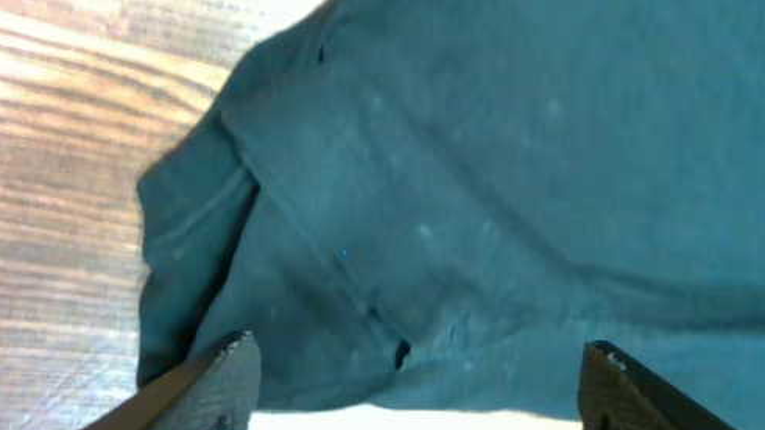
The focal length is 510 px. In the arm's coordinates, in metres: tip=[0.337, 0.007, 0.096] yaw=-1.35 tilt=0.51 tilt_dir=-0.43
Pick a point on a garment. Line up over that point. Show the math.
Garment: pixel (567, 147)
Going straight down, the gripper lands at: (334, 255)
Gap right in the picture ≈ 0.106 m
Gap up in the picture ≈ 0.042 m
Picture right, in the arm's axes = (cos(yaw), sin(yaw)) = (cos(-1.35), sin(-1.35)) = (0.219, -0.976)
Picture up, in the arm's axes = (-sin(yaw), cos(yaw)) = (0.976, 0.219)
Move = gap right * picture right + gap up * picture up = 0.106 * (0.219, -0.976) + 0.042 * (0.976, 0.219) = (0.064, -0.094) m
New position = tip + move = (0.337, 0.007) + (0.064, -0.094) = (0.401, -0.087) m
Distance to move = sqrt(0.064^2 + (-0.094)^2) = 0.114 m
Lined up before moving (within 0.02 m)? 0.114 >= 0.02, so no
